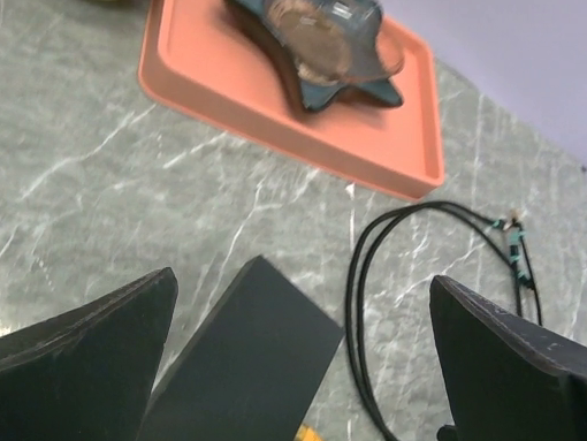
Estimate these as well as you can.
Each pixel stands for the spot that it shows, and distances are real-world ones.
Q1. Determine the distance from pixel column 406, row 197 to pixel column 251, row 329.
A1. 27.1 cm

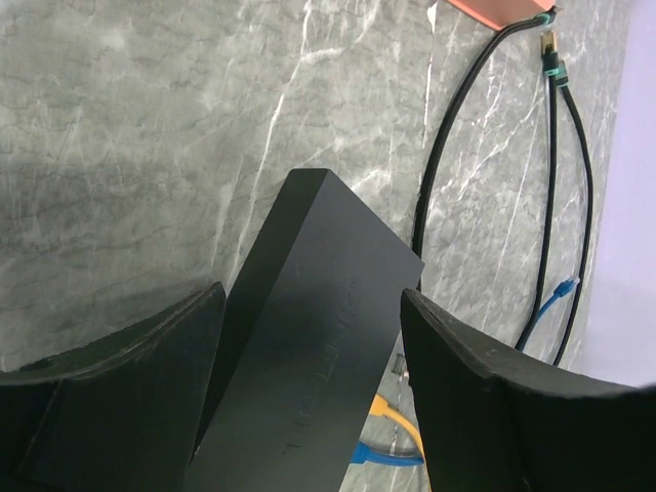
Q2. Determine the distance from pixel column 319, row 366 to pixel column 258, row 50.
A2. 14.1 cm

